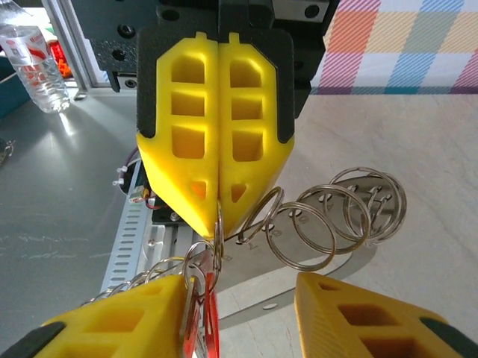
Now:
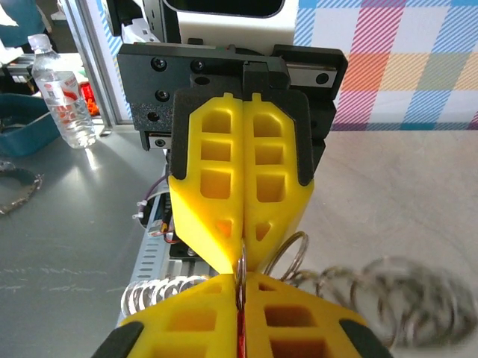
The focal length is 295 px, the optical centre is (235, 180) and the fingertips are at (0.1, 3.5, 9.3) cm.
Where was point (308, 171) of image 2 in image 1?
[288, 127]
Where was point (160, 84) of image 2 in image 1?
[123, 17]
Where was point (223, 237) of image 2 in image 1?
[197, 200]
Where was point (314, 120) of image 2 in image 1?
[300, 60]
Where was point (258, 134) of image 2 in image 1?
[235, 84]
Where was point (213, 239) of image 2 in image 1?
[187, 202]
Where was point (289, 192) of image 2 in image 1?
[267, 150]
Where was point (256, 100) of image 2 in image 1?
[234, 42]
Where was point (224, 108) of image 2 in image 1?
[196, 52]
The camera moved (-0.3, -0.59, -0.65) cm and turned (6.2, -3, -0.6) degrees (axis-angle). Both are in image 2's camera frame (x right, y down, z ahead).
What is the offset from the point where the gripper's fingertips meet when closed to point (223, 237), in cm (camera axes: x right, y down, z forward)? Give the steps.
Same point in image 1: (197, 200)
Lens distortion: small
Without the rotation = (197, 200) rotated by (-6.2, 3, 0.6) degrees = (212, 232)
Shift in x = 212 - 223 = -11 px
Pixels from centre = 212 - 235 = -23 px
Depth = (focal length × move right - pixels from centre × move ahead) / shift = (295 × (-0.3) - (-23) × (-0.65)) / (-11) = (-88.5 - 14.95) / (-11) = -103.45 / (-11) = 9.4 cm
Right of the camera = (x - centre x) × depth / focal length = (223 - 235) × 9.4 / 295 = -0.4 cm
Down from the camera = (y - centre y) × depth / focal length = (237 - 180) × 9.4 / 295 = 1.8 cm
From the fingertips = (right, down, depth) - fingertips = (-0.4, 1.8, 9.4) - (0.1, 3.5, 9.3) = (-0.5, -1.7, 0.1) cm
Between the fingers? maybe
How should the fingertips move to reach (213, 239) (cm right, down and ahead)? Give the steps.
Same point in image 1: (187, 202)
Lens distortion: small
Without the rotation = (187, 202) rotated by (-6.2, 3, 0.6) degrees = (202, 234)
Shift in x = 202 - 213 = -11 px
Pixels from centre = 202 - 235 = -33 px
Depth = (focal length × move right - pixels from centre × move ahead) / shift = (295 × (-0.3) - (-33) × (-0.65)) / (-11) = (-88.5 - 21.45) / (-11) = -109.95 / (-11) = 10.0 cm
Right of the camera = (x - centre x) × depth / focal length = (213 - 235) × 10.0 / 295 = -0.7 cm
Down from the camera = (y - centre y) × depth / focal length = (239 - 180) × 10.0 / 295 = 2.0 cm
From the fingertips = (right, down, depth) - fingertips = (-0.7, 2.0, 10.0) - (0.1, 3.5, 9.3) = (-0.8, -1.5, 0.7) cm
Between the fingers? maybe
